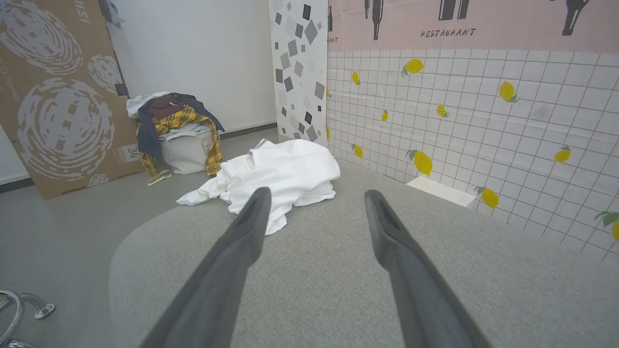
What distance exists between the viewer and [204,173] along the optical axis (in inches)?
57.43

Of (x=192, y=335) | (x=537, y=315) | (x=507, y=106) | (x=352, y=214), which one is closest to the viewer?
(x=192, y=335)

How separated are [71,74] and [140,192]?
2.192 ft

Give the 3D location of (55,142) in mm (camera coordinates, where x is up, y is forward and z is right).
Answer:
(155, 1199, -1340)

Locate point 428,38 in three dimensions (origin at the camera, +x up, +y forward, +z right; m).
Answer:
(0.463, 0.820, 0.410)

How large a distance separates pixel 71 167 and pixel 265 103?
1.360 metres

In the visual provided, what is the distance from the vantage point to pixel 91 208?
3.841 ft

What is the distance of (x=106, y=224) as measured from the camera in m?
1.037

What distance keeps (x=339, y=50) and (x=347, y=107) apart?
0.861 ft

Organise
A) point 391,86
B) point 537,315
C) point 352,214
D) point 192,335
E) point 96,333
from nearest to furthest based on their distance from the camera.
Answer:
point 192,335 → point 537,315 → point 352,214 → point 96,333 → point 391,86

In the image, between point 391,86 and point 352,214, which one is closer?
point 352,214

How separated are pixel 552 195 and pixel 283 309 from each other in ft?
2.810

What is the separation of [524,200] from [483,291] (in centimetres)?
68.5

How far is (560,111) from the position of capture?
618mm

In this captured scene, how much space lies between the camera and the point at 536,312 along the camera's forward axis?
0.767 ft

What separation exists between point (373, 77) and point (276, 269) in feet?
3.124

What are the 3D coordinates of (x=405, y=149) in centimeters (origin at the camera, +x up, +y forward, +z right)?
(9.7, 101.7, 40.6)

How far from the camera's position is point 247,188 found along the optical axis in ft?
1.283

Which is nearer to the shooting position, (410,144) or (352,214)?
(352,214)

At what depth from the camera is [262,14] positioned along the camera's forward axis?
179.1cm

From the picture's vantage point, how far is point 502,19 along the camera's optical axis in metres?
0.657

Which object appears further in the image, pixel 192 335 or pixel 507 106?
pixel 507 106

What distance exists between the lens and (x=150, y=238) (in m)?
0.400
